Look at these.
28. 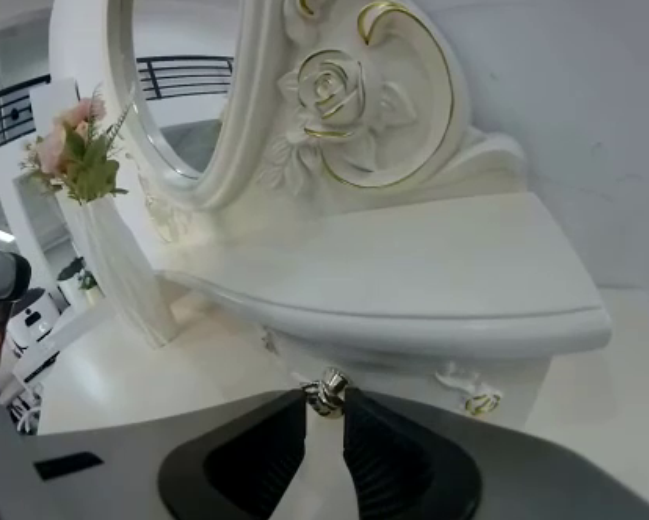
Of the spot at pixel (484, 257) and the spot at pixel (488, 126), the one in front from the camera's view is the spot at pixel (484, 257).
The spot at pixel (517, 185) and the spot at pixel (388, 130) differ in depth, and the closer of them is the spot at pixel (517, 185).
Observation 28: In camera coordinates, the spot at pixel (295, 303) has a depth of 0.09 m.
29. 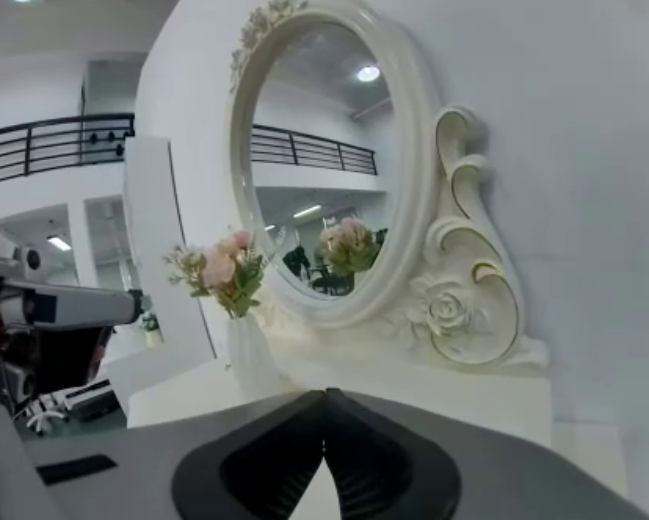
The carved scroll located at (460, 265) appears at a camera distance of 0.26 m.
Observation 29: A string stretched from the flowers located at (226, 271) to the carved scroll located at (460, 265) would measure 0.31 m.
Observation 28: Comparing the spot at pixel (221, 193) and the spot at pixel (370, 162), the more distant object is the spot at pixel (221, 193).
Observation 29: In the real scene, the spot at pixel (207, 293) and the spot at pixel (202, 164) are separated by 0.67 m, point to point.
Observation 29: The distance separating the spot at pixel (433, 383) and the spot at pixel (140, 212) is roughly 1.42 m.
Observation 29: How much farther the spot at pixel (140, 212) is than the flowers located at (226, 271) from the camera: 0.72 m.
